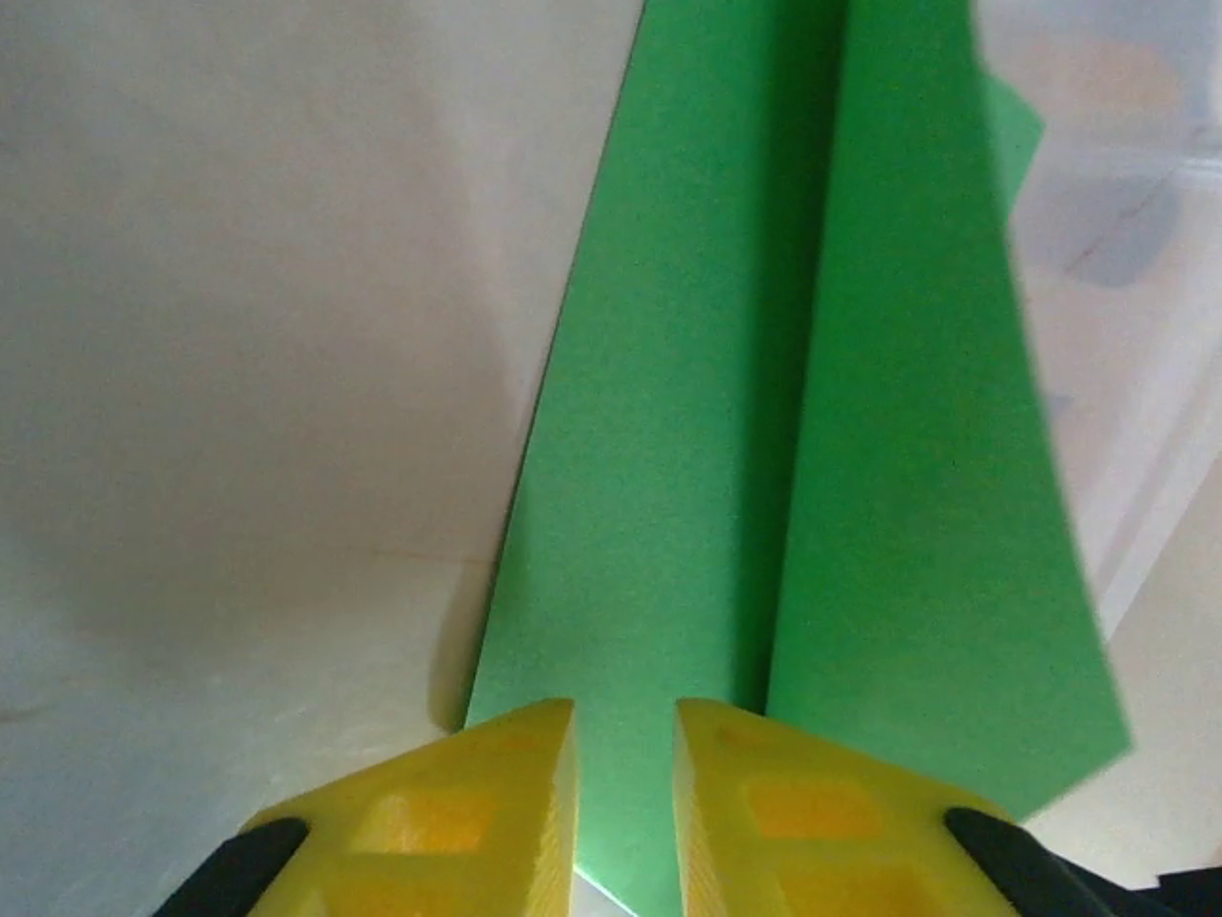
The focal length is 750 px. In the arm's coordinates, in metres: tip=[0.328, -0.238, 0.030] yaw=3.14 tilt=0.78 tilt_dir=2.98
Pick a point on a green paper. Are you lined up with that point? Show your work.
Green paper: at (888, 501)
Spot straight below the gripper: (577, 697)
Offset right in the image ≈ 0.050 m
Offset up in the image ≈ 0.013 m
Image right, in the arm's axes = (cos(yaw), sin(yaw)) = (cos(3.14), sin(3.14)) = (-1.000, 0.002)
Image up, in the arm's axes = (-sin(yaw), cos(yaw)) = (-0.002, -1.000)
Move = offset right × image right + offset up × image up = 0.050 × (-1.000, 0.002) + 0.013 × (-0.002, -1.000) = (-0.050, -0.013) m
Goal = tip + move = (0.328, -0.238) + (-0.050, -0.013) = (0.278, -0.251) m
Distance to move = √((-0.050)² + (-0.013)²) = 0.052 m
Lined up (within 0.02 m)? 0.052 ≥ 0.02, so no
